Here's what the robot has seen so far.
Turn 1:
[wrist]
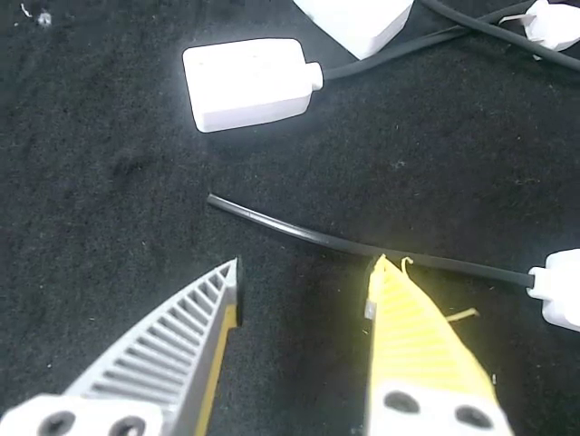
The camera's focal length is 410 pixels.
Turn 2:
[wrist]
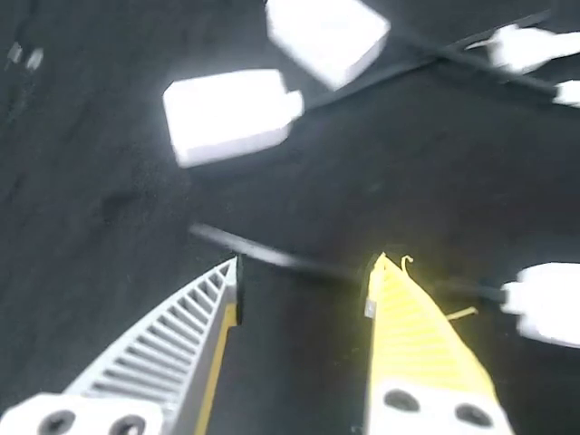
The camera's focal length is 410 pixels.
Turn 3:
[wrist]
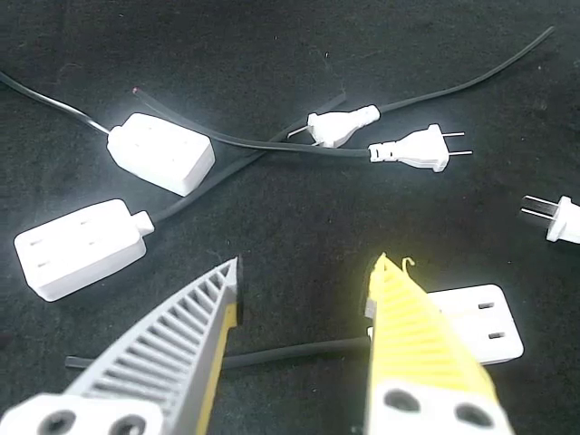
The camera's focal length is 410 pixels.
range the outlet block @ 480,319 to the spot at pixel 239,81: 18.5 cm
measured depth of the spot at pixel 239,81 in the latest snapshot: 25.5 cm
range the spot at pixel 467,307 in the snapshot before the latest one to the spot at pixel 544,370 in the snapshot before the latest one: 3.5 cm
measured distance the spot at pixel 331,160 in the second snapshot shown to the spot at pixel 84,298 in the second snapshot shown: 11.8 cm
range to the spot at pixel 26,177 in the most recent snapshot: 22.2 cm
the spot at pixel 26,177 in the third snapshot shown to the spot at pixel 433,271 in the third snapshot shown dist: 21.4 cm
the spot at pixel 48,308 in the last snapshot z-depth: 18.6 cm
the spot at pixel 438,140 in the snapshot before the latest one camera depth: 18.4 cm
